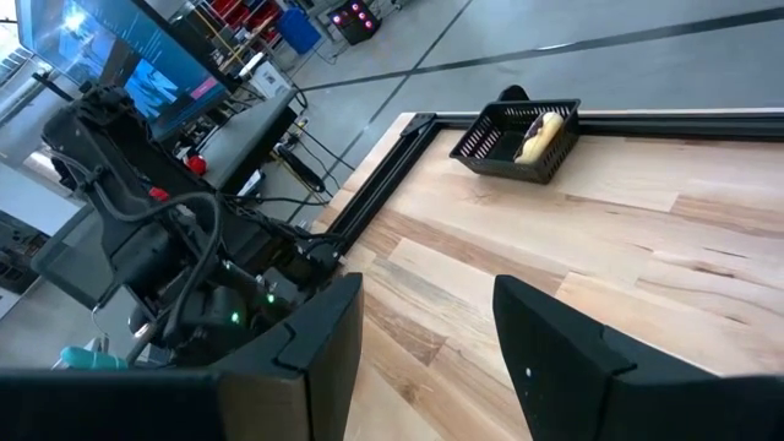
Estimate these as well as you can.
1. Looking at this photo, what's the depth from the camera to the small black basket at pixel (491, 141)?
62.0 centimetres from the camera.
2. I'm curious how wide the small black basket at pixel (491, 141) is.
Roughly 16.1 centimetres.
